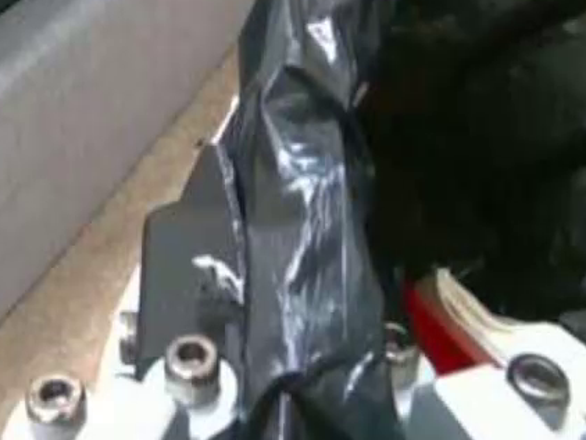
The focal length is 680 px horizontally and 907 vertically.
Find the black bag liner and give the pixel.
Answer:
[304,222]

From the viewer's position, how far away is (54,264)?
22.73 inches

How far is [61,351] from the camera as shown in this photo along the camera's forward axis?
53.6 cm

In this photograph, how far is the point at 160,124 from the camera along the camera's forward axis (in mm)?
651

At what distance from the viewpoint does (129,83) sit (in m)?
0.571

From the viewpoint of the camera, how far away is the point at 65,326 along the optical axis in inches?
21.55

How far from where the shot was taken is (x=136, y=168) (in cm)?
64.4

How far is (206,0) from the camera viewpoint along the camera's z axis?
0.630m
